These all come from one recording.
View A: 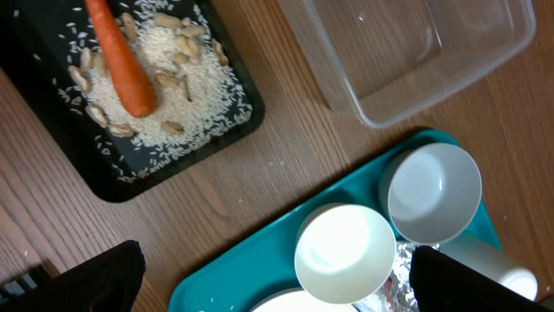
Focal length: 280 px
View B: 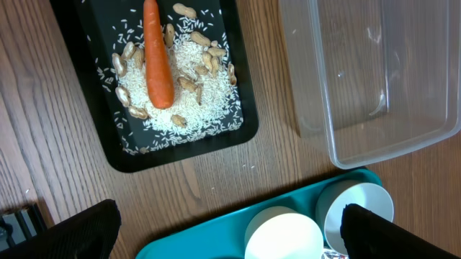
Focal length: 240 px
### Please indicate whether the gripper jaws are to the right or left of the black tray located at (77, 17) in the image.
right

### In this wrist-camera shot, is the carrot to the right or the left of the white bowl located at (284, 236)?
left

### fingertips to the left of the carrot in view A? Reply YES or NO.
NO

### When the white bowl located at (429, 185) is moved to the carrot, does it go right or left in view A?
left

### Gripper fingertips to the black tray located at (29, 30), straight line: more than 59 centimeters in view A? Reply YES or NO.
NO

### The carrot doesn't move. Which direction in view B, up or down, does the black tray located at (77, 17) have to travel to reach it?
down

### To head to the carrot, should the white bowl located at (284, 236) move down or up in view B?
up

